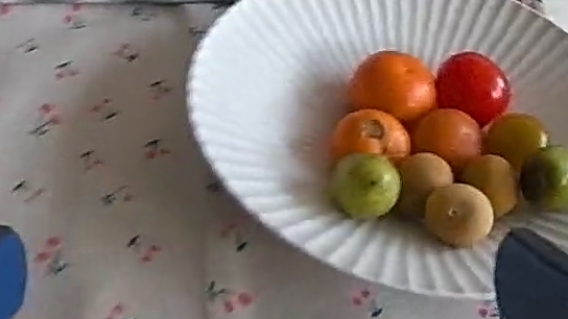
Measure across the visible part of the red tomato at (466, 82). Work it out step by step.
True size ~ 3.9 cm
Edges: (439, 70), (509, 103)
Size in pixels = sqrt((509 - 439)**2 + (103 - 70)**2) = 77 px
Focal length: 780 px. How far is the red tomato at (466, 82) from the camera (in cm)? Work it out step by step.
Depth = focal length * true size / size in pixels = 780 * 3.9 / 77 = 39.5 cm
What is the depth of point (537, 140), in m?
0.341
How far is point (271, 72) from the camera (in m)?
0.383
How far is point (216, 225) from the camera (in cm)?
33.1
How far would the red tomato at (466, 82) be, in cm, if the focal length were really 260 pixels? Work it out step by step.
Depth = focal length * true size / size in pixels = 260 * 3.9 / 77 = 13.2 cm
